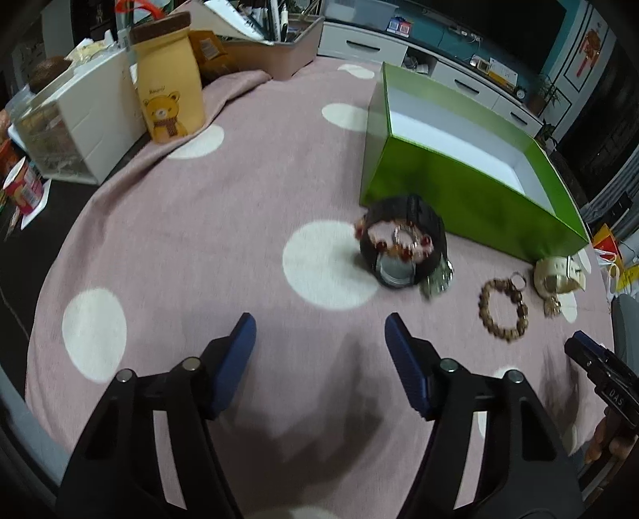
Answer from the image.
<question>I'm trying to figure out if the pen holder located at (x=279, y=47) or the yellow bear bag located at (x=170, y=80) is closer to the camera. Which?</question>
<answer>The yellow bear bag</answer>
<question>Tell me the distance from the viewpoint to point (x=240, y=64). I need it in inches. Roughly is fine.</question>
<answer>About 11 inches</answer>
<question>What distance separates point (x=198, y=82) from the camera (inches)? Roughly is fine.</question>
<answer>About 8 inches</answer>
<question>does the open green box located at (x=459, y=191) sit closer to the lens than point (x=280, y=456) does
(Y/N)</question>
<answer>N</answer>
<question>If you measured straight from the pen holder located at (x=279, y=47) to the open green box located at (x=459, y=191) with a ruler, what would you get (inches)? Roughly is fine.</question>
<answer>About 12 inches</answer>
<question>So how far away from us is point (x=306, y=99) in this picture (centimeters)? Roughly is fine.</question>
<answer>About 28 centimeters</answer>
